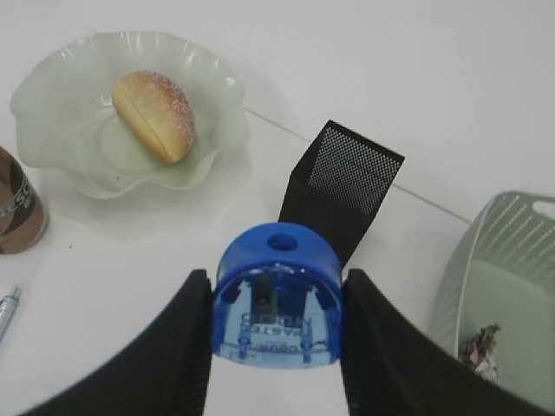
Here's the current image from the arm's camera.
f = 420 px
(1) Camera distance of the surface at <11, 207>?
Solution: Roughly 33.2 cm.
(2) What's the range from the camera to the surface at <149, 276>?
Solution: Roughly 37.6 cm.
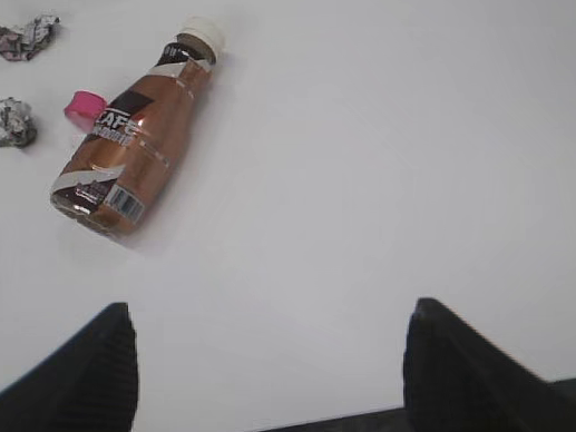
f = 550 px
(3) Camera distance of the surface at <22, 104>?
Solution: Roughly 39.7 cm.
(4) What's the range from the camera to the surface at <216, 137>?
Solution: Roughly 39.8 cm.
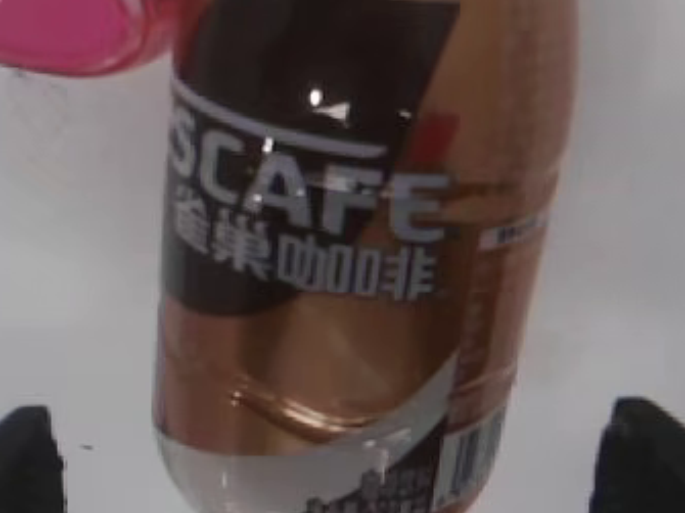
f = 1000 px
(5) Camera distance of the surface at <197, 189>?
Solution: Roughly 13.3 cm.
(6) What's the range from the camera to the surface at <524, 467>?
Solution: Roughly 20.9 cm.
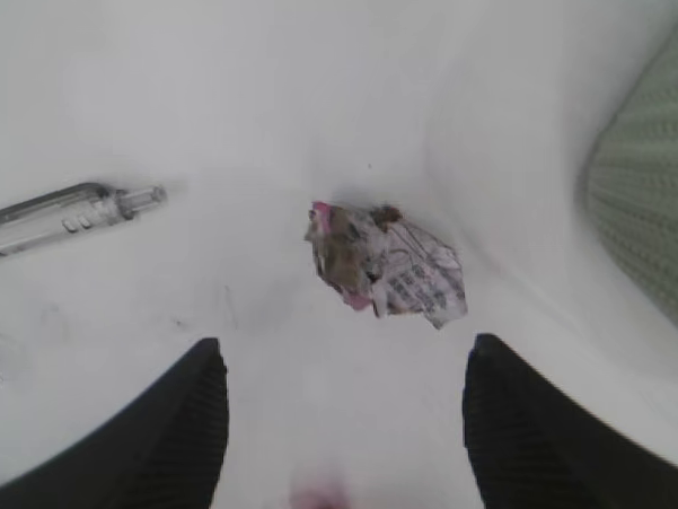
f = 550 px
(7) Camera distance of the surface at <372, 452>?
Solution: Roughly 21.3 cm.
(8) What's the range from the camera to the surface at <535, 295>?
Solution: Roughly 20.1 cm.
